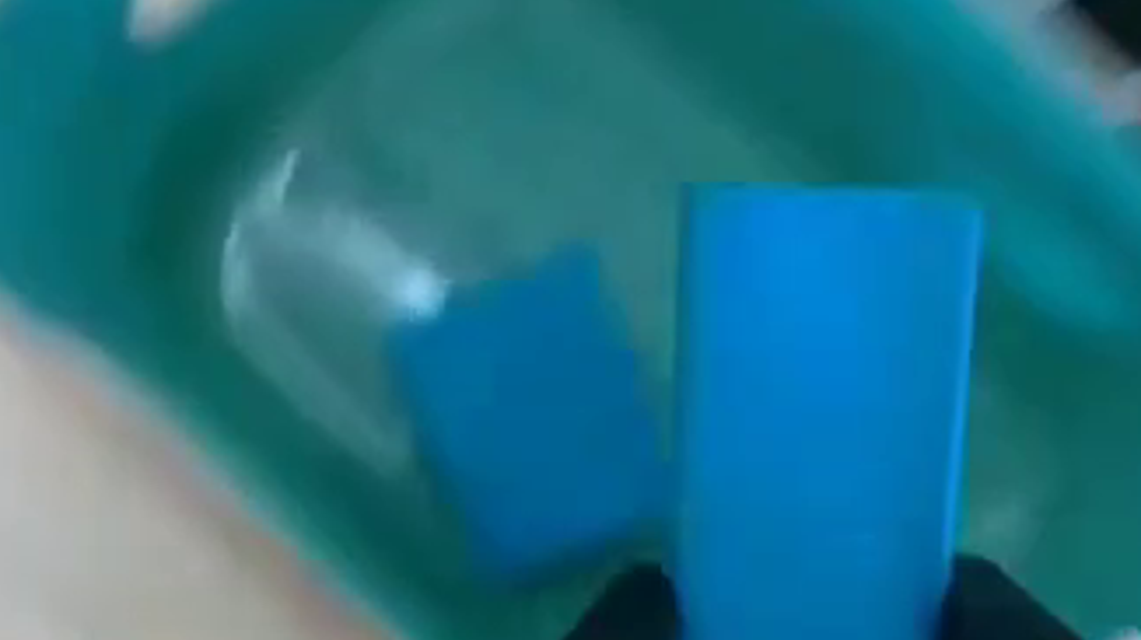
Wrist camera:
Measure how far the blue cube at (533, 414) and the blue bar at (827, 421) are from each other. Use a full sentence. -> The vector from the blue cube at (533, 414) to the blue bar at (827, 421) has a length of 7.2 cm.
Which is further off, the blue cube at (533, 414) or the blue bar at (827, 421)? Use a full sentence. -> Between the blue bar at (827, 421) and the blue cube at (533, 414), the one that lies farther from the camera is the blue cube.
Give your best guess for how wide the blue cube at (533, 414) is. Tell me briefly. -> The blue cube at (533, 414) has a width of 3.2 cm.
